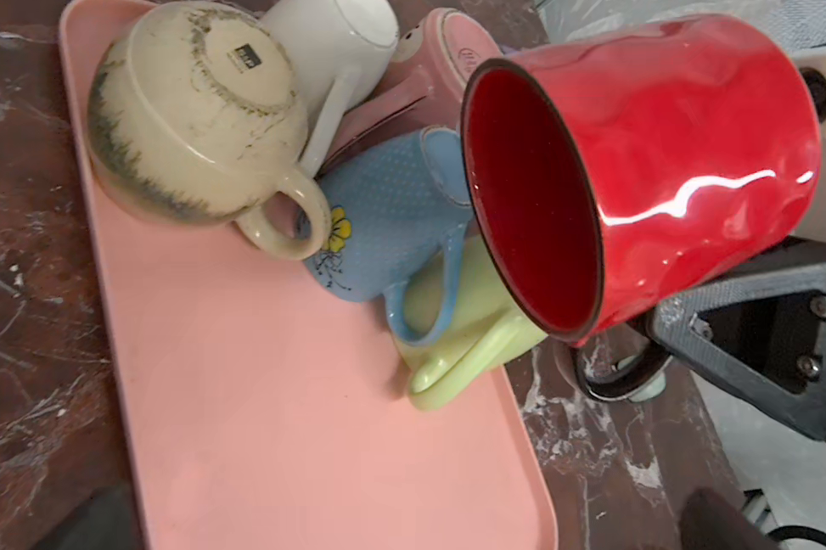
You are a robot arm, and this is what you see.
**In the camera image, which way does the gripper travel when it goes straight from the red mug seen at (644, 138) over to the cream mug seen at (197, 117): right or left?**
left

**Leave the leftmost of the two items and take the other. Which one gets taken, the cream mug seen at (197, 117) or the red mug seen at (644, 138)?**
the red mug

**With focus locked on the handle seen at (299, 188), does the red mug seen at (644, 138) sit behind the focus or in front of the focus?**
in front of the focus

